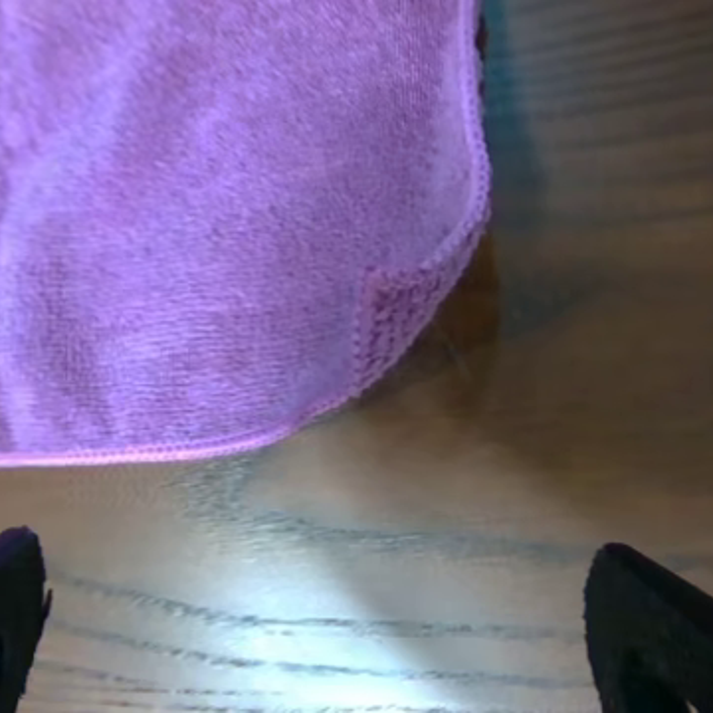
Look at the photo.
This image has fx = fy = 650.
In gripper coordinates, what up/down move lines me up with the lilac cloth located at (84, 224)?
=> 2.8cm up.
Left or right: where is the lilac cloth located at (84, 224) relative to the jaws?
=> Left.
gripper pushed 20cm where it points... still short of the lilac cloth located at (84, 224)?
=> No.
